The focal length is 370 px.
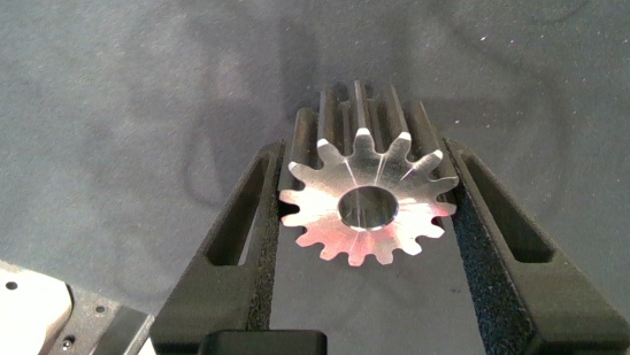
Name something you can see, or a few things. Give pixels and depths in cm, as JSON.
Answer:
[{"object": "larger gear", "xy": [370, 205], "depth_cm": 10.7}]

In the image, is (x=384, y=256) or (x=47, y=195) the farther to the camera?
(x=47, y=195)

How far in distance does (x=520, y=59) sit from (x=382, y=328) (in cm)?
15.9

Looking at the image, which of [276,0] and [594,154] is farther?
[594,154]

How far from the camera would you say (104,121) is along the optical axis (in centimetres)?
14.1

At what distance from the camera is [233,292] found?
0.071m

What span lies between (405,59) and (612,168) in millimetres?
97

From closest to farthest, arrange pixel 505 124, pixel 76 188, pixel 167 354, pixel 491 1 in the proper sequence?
1. pixel 167 354
2. pixel 491 1
3. pixel 505 124
4. pixel 76 188

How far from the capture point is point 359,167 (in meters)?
0.093

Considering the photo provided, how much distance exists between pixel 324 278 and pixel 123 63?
0.130m

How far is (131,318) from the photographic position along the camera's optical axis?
0.307m

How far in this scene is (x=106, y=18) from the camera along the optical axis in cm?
11.9

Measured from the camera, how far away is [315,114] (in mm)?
116

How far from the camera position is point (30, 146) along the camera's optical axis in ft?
0.493

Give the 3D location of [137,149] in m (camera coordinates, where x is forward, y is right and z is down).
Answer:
(0.148, -0.070, -0.011)

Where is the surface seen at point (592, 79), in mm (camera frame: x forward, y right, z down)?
(122, 94, -33)

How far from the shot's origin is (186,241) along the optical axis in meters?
0.178

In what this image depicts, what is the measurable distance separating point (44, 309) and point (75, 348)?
4.8cm
